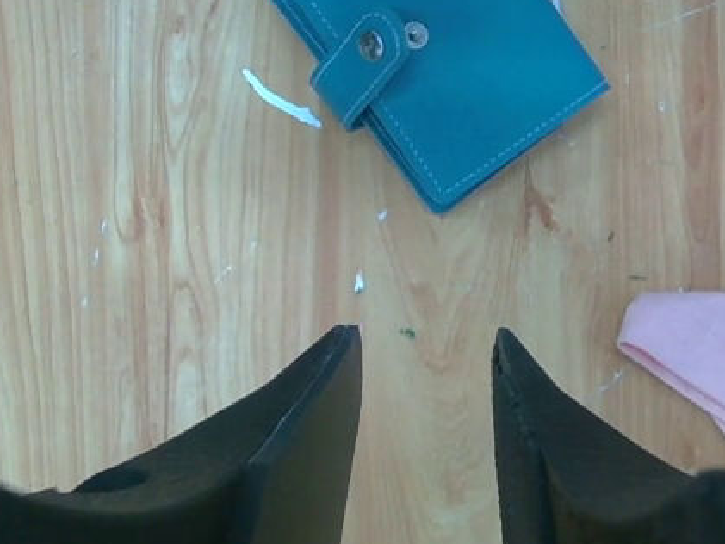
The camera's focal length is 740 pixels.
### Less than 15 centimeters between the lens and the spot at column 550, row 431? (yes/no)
Yes

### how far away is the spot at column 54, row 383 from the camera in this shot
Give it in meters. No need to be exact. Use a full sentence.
The range from the camera to the spot at column 54, row 383 is 0.28 meters.

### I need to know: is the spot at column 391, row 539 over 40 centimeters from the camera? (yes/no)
No

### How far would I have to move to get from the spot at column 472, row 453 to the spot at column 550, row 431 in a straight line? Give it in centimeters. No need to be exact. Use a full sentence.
The real-world distance between the spot at column 472, row 453 and the spot at column 550, row 431 is approximately 19 centimeters.

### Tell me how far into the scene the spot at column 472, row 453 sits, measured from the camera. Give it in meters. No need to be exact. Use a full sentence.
The camera is separated from the spot at column 472, row 453 by 0.27 meters.

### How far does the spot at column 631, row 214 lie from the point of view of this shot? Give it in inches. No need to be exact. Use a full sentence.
The camera is separated from the spot at column 631, row 214 by 10 inches.

